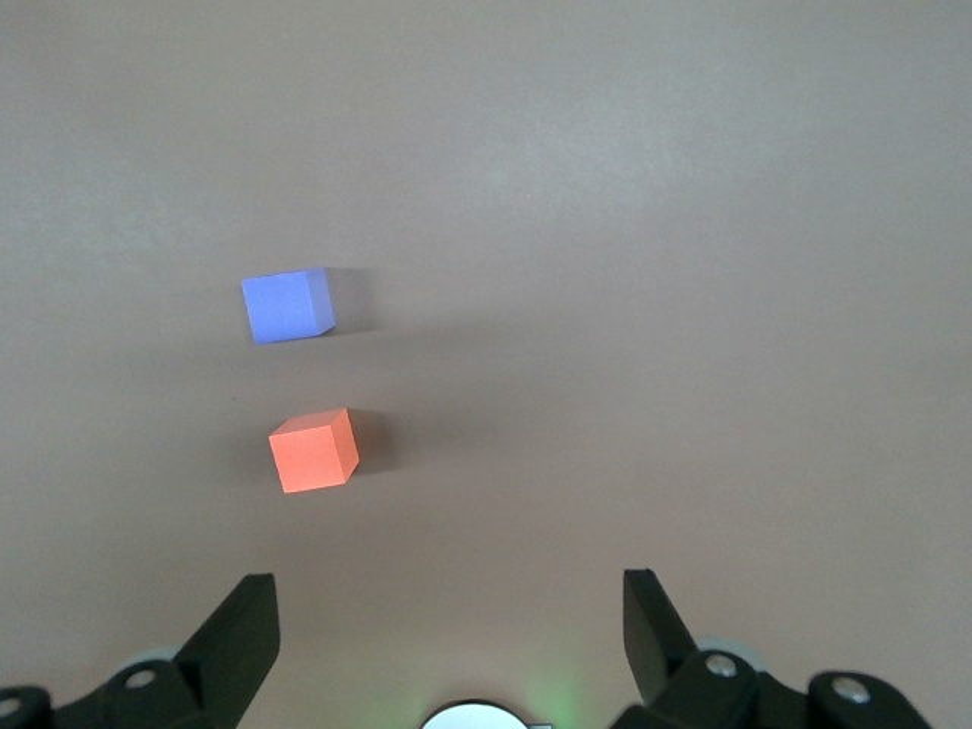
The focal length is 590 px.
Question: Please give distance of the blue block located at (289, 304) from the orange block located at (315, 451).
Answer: Roughly 14.2 cm.

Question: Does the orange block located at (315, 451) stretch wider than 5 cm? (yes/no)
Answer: Yes.

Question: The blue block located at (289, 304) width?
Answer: Roughly 7.7 cm.

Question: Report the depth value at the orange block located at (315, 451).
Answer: Roughly 56.0 cm.

